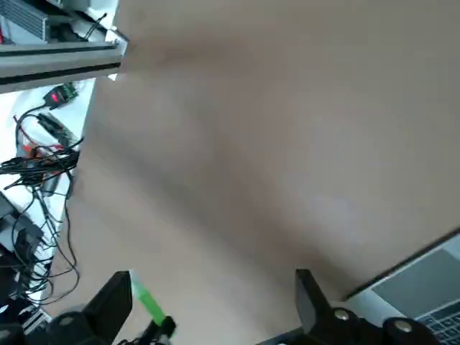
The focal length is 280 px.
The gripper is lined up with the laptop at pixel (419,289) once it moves 31 cm right and 16 cm down.
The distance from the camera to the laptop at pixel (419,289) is 44 cm.
